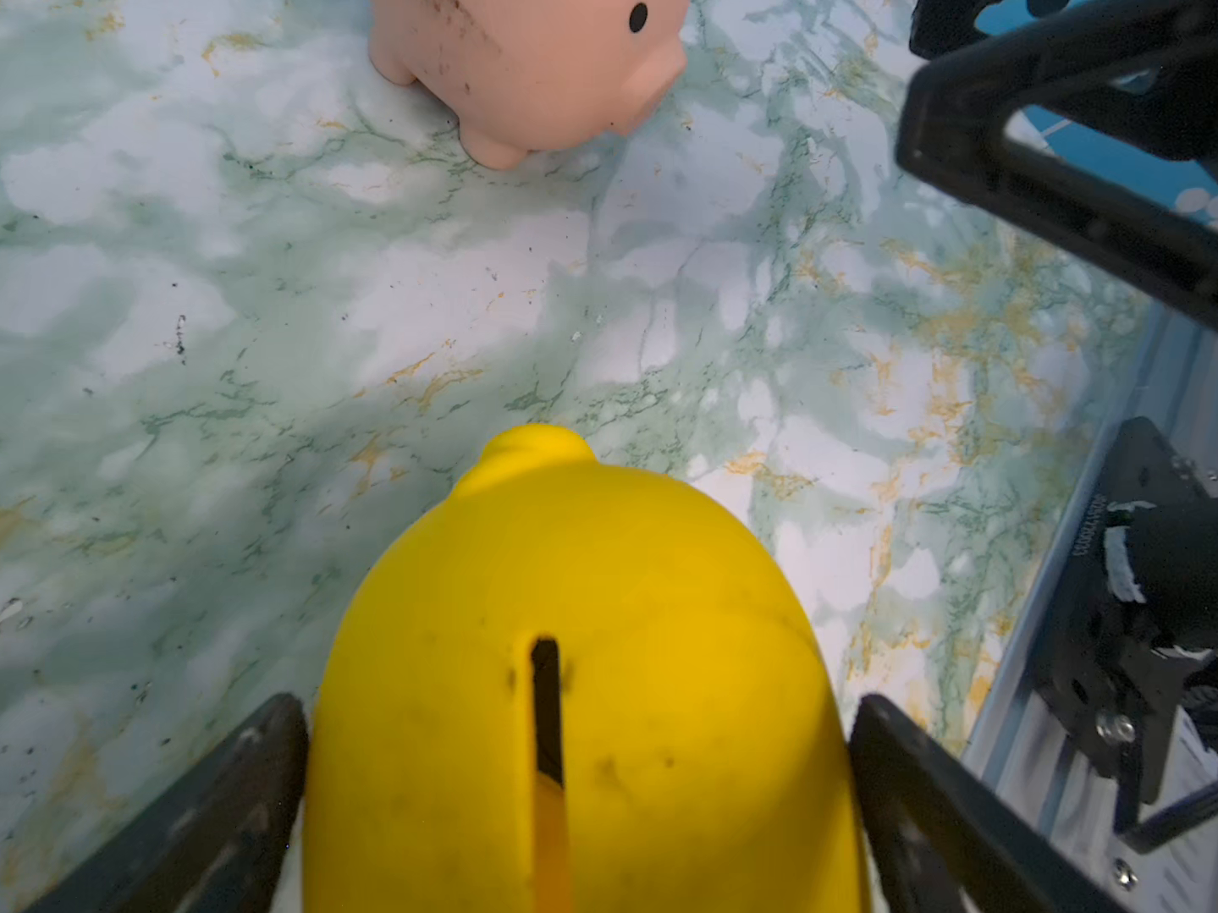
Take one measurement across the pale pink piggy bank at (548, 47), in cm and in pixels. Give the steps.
True size ≈ 11.6 cm
Endpoints: (369, 47), (681, 47)
Size in pixels = 681 - 369 = 312 px
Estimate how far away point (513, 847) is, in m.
0.068
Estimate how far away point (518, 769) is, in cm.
7.2
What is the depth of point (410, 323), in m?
0.195
